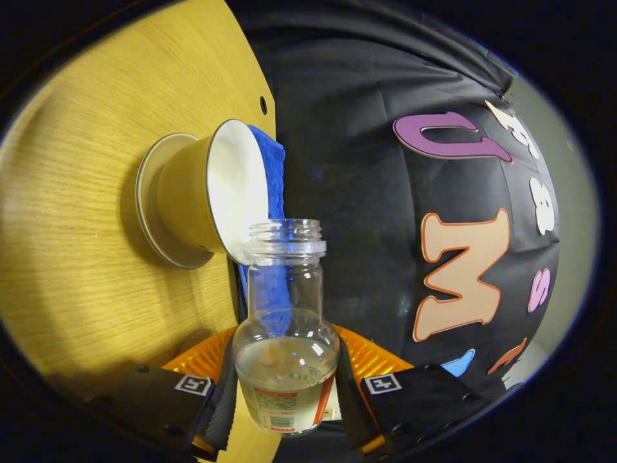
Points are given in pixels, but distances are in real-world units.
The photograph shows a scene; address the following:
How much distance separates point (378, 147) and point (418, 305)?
0.456m

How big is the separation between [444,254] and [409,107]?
1.480 ft

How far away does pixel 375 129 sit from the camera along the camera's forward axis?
0.449m

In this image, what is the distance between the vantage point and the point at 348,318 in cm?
45.4

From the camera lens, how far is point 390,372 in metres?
0.073

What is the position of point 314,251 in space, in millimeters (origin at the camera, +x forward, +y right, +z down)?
(95, 3, 11)

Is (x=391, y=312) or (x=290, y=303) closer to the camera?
(x=290, y=303)

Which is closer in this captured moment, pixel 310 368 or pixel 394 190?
pixel 310 368

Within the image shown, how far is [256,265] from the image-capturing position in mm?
93

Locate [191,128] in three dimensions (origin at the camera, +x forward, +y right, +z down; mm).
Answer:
(143, -103, -108)

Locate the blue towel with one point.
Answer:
[270, 161]

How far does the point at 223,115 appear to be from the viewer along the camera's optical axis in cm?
19.9

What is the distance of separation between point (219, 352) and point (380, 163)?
1.690 feet

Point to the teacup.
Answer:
[211,190]

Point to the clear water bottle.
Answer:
[287,321]

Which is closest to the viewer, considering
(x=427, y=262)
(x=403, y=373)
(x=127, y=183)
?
(x=403, y=373)

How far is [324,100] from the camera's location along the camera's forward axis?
42.8 cm

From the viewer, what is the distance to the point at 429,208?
43.6cm

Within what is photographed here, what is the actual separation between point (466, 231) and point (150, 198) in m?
0.583

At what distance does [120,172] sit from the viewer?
0.077 meters
